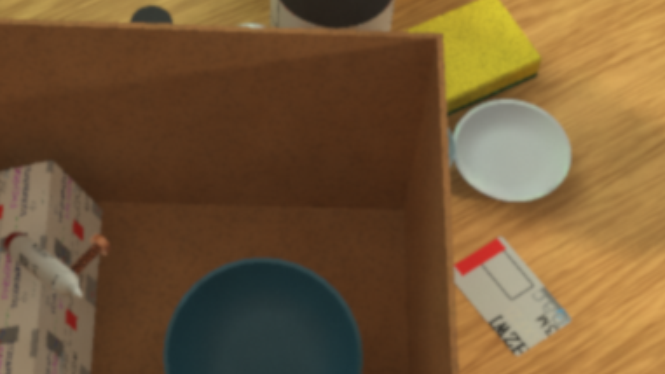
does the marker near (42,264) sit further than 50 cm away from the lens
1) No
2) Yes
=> 2
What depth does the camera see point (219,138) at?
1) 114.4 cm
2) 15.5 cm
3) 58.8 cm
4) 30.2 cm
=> 1
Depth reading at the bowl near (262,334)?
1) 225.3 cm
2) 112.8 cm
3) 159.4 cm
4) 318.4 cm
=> 2
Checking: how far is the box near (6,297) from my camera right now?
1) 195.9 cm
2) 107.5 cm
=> 2
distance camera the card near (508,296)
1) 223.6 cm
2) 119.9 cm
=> 2
